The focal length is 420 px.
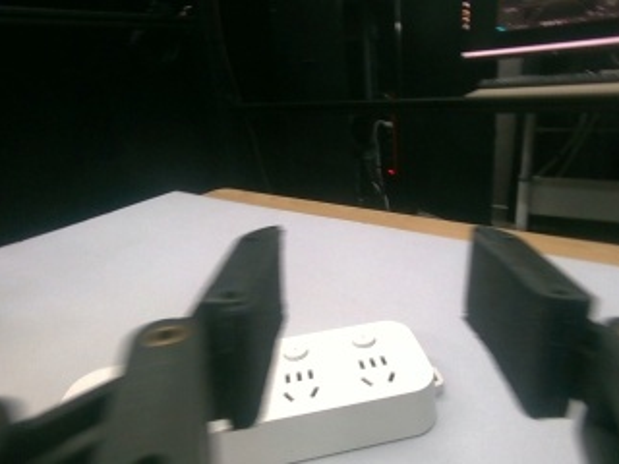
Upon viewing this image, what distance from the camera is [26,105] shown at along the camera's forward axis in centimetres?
78.4

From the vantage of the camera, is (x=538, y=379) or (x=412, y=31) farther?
(x=412, y=31)

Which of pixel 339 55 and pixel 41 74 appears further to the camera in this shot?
pixel 339 55

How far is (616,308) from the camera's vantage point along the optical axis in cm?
31.6

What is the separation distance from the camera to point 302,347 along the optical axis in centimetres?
25.7

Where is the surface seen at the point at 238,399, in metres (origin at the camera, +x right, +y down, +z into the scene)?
(-0.013, 0.030, 0.075)

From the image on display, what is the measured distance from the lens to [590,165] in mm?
1748

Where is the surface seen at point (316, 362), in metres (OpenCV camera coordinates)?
(0.004, 0.076, 0.246)

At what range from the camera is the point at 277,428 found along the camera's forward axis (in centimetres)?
21.0

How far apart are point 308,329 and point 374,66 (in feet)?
6.19

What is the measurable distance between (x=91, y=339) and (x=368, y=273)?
0.25 metres

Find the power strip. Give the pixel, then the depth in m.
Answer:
[347, 385], 0.225 m

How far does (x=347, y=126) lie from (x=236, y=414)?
5.922 feet

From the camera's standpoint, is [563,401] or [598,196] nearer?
[563,401]

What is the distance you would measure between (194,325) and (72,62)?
0.96 meters

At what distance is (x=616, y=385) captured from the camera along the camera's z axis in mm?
58

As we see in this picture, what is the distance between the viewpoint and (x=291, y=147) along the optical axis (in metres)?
1.73

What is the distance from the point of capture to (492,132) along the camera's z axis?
1.81 metres
